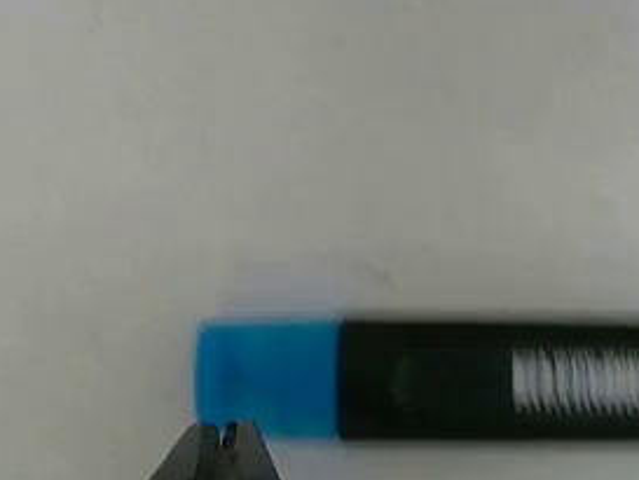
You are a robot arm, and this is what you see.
[request] Please report the distance between the lens and the blue-capped highlighter located at <464, 382>. Answer in centimeters.
[reply] 18.3 centimetres
[request] At what distance from the camera does the surface at <389, 284> appear in centimeters?
[reply] 20.2 centimetres
[request] For the log: distance between the surface at <277, 139> and the blue-capped highlighter located at <464, 382> in centimeters?
[reply] 7.0 centimetres
[request] Identify whichever of the surface at <242, 446> and the surface at <434, 57> lies farther from the camera.
[reply] The surface at <434, 57>
[request] What's the z-distance of the surface at <167, 26> from the camera in centimeters?
[reply] 22.4 centimetres
[request] What's the as-the-crow-flies distance from the surface at <434, 57> to the surface at <516, 310> in centimeters?
[reply] 5.7 centimetres
[request] How much distance separates the camera from the surface at <277, 139> in centimeters?
[reply] 21.3 centimetres
